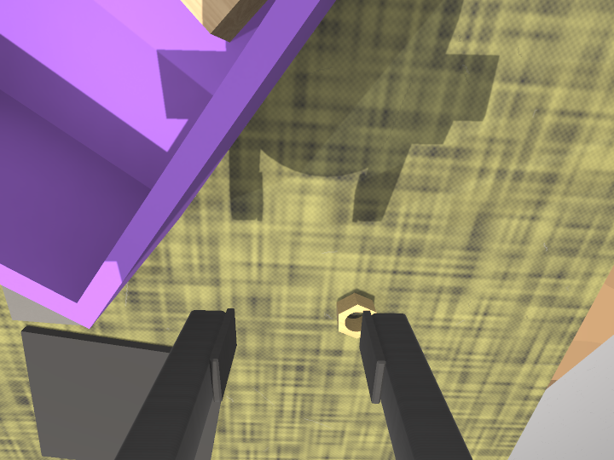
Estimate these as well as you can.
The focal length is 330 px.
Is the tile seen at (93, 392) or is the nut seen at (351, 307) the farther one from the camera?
the tile
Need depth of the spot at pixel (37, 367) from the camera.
18.7 centimetres
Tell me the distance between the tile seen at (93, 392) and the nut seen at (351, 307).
16.1 centimetres
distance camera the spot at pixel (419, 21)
12.4 centimetres
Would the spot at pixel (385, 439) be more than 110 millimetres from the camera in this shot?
yep
